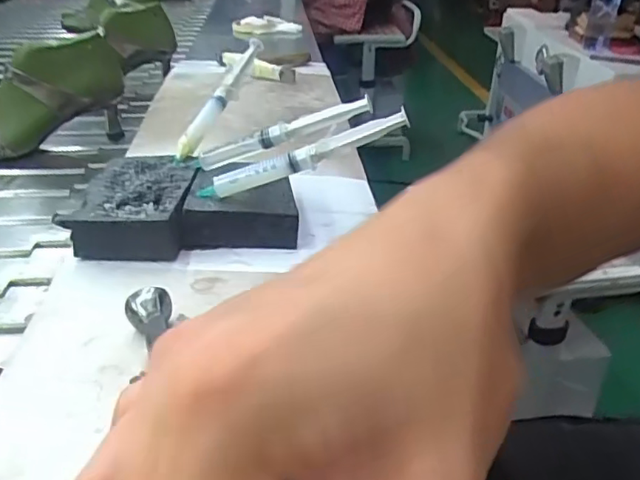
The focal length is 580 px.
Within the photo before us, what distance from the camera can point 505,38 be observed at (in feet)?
5.906

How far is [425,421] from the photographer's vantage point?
135 mm

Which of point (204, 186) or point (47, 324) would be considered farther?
point (204, 186)

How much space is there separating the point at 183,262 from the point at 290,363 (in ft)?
1.046

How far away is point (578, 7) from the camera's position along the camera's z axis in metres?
1.652

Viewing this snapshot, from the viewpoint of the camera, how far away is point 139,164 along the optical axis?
509 mm

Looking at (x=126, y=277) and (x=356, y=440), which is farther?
(x=126, y=277)

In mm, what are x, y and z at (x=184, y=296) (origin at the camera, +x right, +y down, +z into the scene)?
(-92, 39, 395)

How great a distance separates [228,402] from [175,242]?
33.0 cm

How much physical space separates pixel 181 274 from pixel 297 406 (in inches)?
12.22

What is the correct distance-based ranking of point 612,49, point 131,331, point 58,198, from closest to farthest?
point 131,331 < point 58,198 < point 612,49

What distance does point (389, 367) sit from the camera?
5.26 inches

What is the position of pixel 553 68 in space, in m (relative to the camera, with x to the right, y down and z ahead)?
(0.587, -0.432, 1.462)

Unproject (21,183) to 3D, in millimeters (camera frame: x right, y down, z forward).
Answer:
(-367, -70, 719)

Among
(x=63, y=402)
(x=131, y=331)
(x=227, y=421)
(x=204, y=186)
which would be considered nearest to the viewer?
(x=227, y=421)

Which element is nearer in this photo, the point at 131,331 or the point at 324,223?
the point at 131,331

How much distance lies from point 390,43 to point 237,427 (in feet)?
7.976

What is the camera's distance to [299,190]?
0.510 meters

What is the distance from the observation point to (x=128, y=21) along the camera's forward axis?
0.943 meters

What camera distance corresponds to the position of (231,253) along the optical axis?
1.465ft

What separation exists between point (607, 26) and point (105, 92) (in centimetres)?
127.7

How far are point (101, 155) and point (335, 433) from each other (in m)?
0.719

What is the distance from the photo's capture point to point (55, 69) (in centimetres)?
74.9
